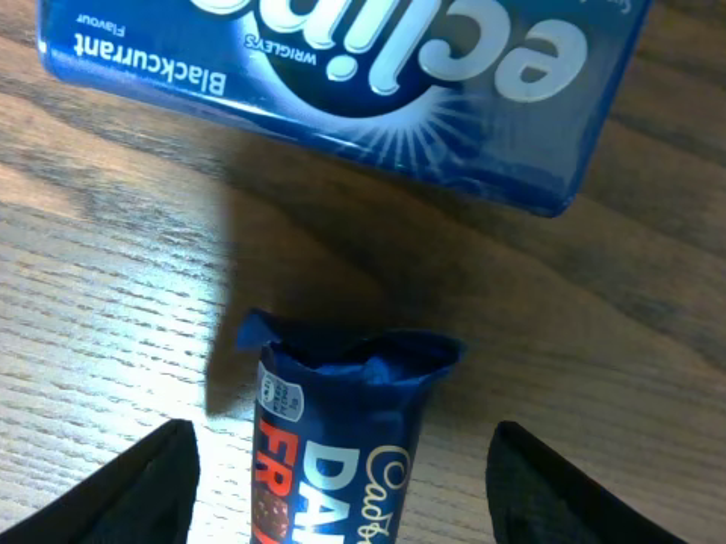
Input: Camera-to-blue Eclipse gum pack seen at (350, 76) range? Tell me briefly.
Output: 6.5cm, roughly.
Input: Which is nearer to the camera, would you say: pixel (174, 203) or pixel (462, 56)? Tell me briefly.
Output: That's pixel (462, 56).
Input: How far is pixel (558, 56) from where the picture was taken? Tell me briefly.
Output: Its depth is about 6.5cm.
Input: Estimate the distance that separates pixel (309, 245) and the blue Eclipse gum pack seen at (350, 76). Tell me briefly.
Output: Straight line: 3.7cm.
